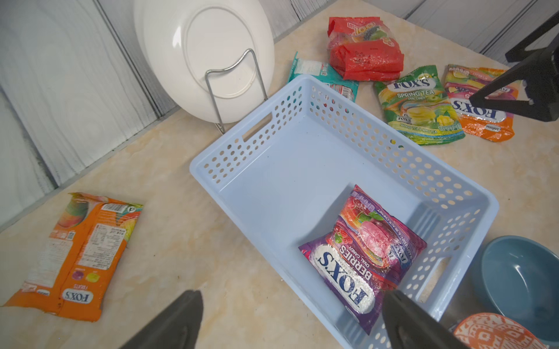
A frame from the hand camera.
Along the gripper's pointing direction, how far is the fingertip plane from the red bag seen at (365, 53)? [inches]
15.6 inches.
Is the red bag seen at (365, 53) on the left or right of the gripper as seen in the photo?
Right.
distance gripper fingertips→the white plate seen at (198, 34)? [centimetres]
31.6 centimetres.
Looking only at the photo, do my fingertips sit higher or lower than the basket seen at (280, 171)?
Lower.
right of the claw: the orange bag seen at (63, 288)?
No.
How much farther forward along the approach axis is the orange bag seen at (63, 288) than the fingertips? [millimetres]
120 millimetres.
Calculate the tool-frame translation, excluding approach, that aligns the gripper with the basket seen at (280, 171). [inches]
Left by 0.4 inches, then down by 2.0 inches.
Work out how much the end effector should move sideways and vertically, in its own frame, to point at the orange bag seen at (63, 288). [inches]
Left by 12.3 inches, then down by 6.2 inches.
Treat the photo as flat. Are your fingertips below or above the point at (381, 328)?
Above.
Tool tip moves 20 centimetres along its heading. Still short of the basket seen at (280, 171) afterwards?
Yes.
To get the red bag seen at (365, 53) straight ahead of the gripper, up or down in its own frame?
Up.
